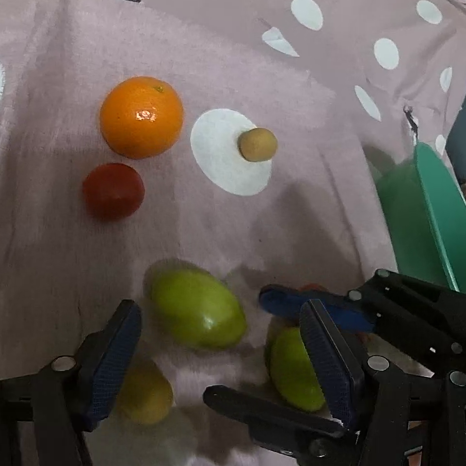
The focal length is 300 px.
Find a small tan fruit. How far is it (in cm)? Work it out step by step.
Location: (258, 145)
Endpoints: (238, 144), (277, 144)
Span in pixels = 277 - 238 = 39 px
True span ~ 2.8 cm
Depth = focal length * true span / span in pixels = 300 * 2.8 / 39 = 21.5 cm
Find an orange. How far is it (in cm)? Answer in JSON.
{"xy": [142, 114], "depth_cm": 13.9}
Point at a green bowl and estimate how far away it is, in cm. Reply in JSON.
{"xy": [431, 226], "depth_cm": 19.0}
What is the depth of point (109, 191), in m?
0.13
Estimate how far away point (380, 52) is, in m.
0.46
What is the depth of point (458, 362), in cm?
9.6
